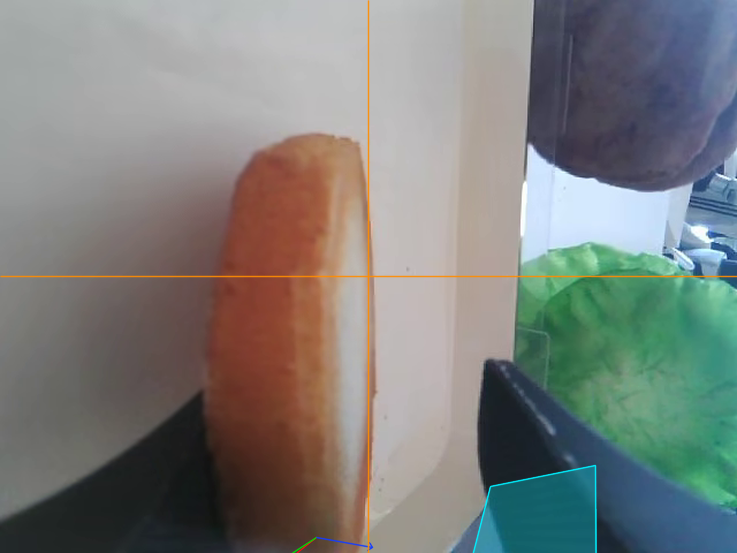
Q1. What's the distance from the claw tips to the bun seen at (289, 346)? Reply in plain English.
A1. 4.6 cm away.

